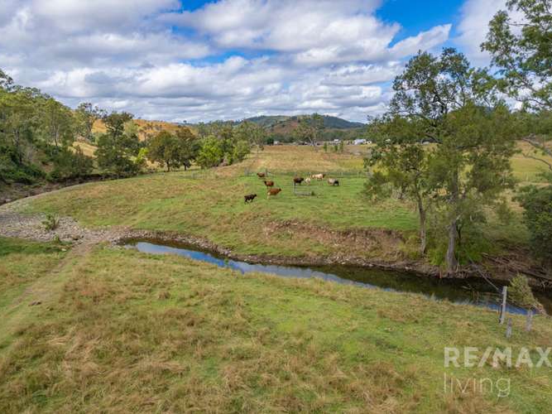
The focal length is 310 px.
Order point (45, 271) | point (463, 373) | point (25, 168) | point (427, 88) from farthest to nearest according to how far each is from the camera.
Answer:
point (25, 168) > point (427, 88) > point (45, 271) > point (463, 373)

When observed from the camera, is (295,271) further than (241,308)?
Yes

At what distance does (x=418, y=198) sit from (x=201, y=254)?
16.4 metres

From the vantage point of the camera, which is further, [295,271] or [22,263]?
[295,271]

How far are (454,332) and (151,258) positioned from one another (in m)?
17.1

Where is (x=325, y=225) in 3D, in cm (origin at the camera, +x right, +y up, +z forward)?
(401, -152, 2529)

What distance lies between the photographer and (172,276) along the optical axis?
15261 millimetres

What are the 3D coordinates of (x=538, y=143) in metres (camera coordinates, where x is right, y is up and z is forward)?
(14.79, 3.58, 18.05)

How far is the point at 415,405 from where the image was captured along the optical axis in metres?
7.14

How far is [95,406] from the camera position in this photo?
650cm

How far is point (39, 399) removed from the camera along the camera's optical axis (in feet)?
22.2

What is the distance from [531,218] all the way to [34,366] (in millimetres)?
22902

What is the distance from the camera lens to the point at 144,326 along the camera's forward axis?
31.7 ft

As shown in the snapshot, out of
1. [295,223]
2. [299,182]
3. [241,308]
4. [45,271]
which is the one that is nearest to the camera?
[241,308]

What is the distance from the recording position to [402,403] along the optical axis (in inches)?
281

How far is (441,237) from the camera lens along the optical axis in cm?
2027

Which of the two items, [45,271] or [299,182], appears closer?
[45,271]

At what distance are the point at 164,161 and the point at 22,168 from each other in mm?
26272

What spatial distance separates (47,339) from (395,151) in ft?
65.0

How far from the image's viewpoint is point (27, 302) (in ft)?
36.5

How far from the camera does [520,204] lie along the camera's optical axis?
18.6 meters

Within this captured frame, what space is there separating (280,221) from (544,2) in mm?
20847

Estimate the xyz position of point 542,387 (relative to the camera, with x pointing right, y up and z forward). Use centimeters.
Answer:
(665, -450, 800)
